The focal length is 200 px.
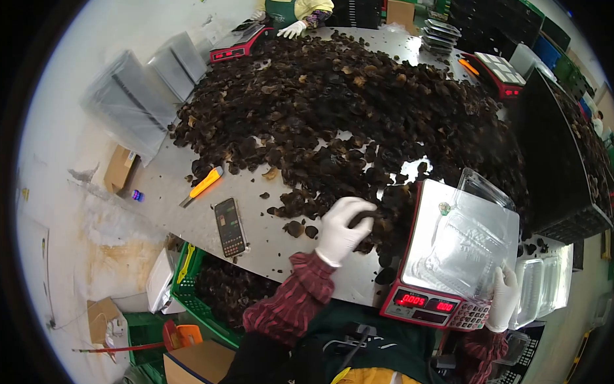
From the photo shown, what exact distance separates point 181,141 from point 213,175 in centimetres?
31.8

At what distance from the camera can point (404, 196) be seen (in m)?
0.461

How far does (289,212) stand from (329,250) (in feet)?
0.678

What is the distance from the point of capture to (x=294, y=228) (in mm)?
487

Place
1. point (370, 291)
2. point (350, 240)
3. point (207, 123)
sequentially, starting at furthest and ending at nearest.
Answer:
point (207, 123) > point (370, 291) > point (350, 240)

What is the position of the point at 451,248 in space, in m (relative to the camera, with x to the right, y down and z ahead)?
(0.280, 0.108, 0.310)

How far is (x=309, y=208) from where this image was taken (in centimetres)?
50.1

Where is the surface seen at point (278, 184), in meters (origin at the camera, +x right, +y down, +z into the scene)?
(-0.081, -0.022, 0.561)

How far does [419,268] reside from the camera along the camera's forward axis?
1.024ft

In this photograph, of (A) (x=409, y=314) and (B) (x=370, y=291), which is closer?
(A) (x=409, y=314)

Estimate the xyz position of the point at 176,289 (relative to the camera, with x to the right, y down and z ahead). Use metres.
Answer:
(-0.665, 0.466, 0.765)

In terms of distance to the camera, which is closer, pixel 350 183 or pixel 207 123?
pixel 350 183

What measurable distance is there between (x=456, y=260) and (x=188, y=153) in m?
0.925

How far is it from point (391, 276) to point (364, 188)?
22.2cm

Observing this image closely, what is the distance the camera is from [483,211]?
0.315m

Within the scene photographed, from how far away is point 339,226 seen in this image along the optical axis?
324 mm

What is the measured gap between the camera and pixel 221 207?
1.823ft

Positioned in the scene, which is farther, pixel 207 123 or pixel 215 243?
pixel 207 123

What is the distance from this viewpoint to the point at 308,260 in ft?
1.102

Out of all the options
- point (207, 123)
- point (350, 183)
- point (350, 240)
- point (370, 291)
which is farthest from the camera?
point (207, 123)

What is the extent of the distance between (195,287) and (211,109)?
2.856 feet

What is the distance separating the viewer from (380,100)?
511 mm

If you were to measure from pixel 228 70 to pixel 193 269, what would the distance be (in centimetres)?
105.1
